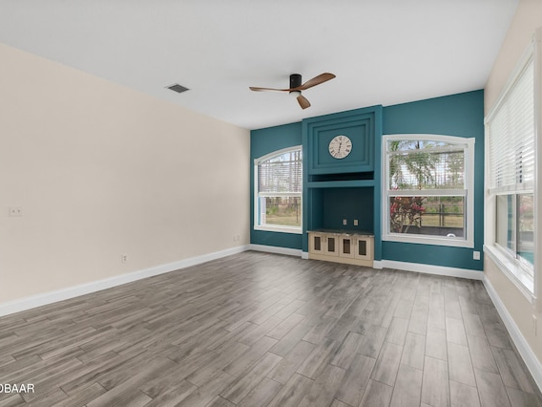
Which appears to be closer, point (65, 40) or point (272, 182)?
point (65, 40)

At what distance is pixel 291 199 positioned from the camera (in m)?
6.44

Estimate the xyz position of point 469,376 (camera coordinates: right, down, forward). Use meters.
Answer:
(1.43, 1.24, 2.04)

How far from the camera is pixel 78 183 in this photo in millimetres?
3561

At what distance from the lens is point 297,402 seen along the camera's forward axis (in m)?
1.74

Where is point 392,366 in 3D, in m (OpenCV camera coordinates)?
(0.92, 1.24, 2.15)

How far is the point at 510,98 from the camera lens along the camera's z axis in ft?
9.55

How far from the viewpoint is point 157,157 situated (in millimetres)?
4597

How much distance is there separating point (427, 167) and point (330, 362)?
3949mm

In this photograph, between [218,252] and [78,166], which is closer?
[78,166]

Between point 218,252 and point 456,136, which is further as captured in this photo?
point 218,252

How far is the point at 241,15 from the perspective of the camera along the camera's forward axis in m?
2.52

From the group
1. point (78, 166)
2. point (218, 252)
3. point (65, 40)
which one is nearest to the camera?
point (65, 40)

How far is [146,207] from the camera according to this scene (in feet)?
14.5

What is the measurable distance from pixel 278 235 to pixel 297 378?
4.46 m

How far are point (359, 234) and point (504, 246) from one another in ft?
6.87

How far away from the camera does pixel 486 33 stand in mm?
2894

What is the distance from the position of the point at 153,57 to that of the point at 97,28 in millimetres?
662

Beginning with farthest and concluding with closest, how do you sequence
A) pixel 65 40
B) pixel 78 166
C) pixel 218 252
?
pixel 218 252
pixel 78 166
pixel 65 40

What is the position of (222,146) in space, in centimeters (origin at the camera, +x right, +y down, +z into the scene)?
(-105, -123, 597)

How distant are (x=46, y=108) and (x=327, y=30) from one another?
11.0ft

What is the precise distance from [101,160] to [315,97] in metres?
3.40

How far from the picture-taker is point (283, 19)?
259cm
